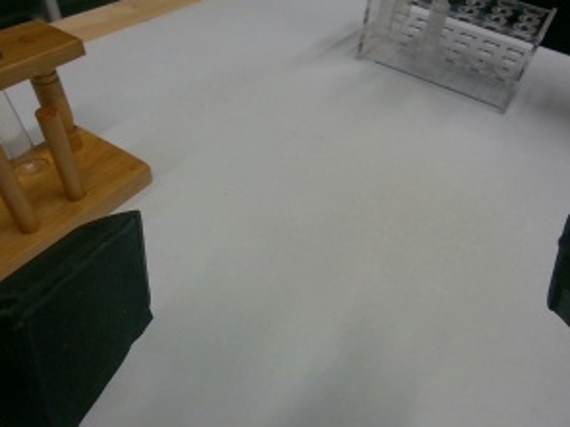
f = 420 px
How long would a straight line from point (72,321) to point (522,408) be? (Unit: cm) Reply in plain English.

The estimated distance from point (522,408) to point (72,321) is 20.6 centimetres.

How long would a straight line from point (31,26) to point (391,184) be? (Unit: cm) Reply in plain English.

The estimated distance from point (391,184) to point (31,26) is 23.4 centimetres.

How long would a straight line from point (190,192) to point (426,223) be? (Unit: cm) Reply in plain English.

The estimated distance from point (426,223) to point (190,192) is 15.5 centimetres.

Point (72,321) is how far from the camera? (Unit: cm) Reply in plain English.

The camera is separated from point (72,321) by 6.7 centimetres.

